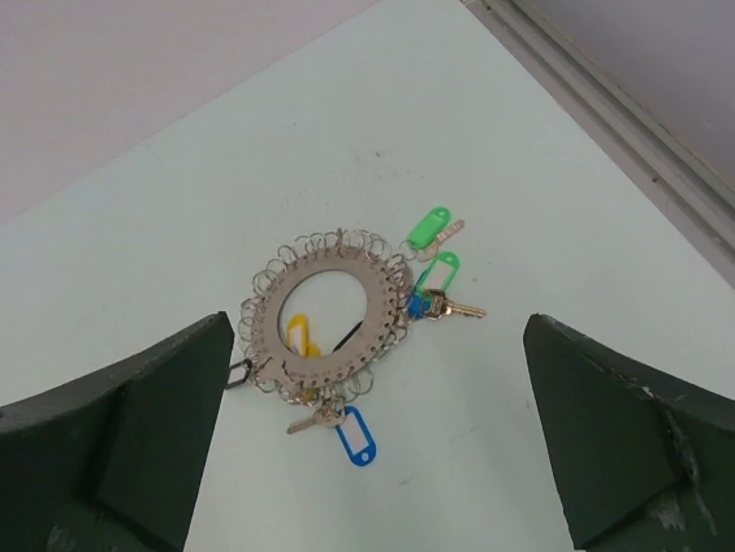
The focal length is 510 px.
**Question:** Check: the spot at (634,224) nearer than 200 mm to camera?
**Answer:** nope

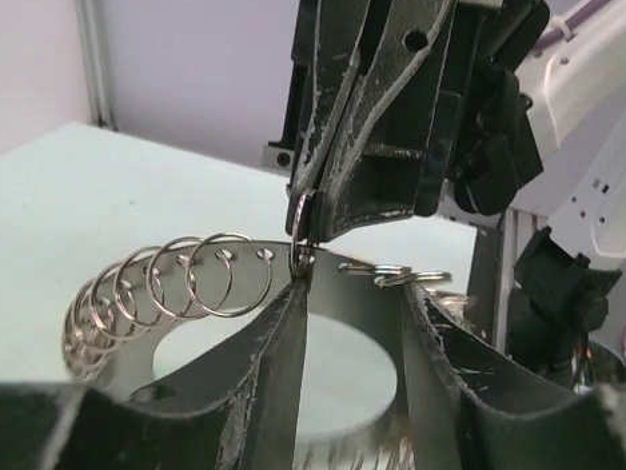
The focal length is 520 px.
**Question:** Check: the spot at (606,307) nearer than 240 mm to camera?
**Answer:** nope

